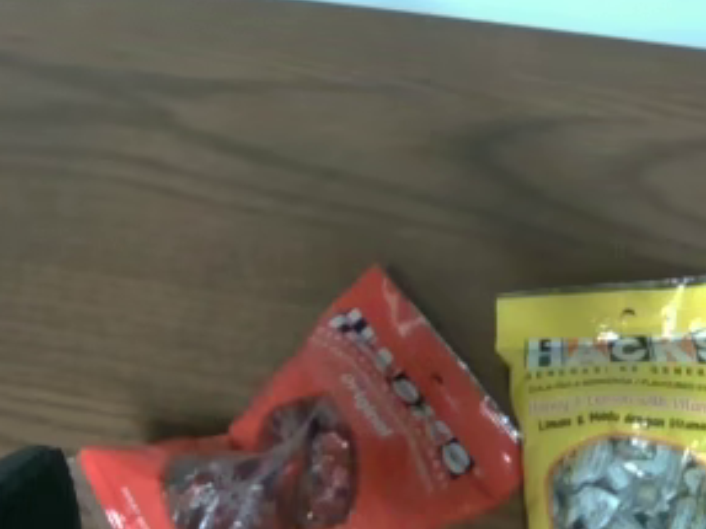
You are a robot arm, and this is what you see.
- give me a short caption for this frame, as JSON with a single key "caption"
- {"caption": "Two Hacks candy packets, one red and one yellow, on a brown wood-grain surface"}
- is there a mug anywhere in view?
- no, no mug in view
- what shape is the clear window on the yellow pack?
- The window looks rounded, like a circle or oval, though it's cut off by the image edge.
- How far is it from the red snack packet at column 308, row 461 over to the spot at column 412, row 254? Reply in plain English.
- It comes to 131 millimeters.
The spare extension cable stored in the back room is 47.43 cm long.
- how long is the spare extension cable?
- The spare extension cable is 47.43 cm long.
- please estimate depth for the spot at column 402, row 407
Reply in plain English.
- Its depth is about 338 millimeters.
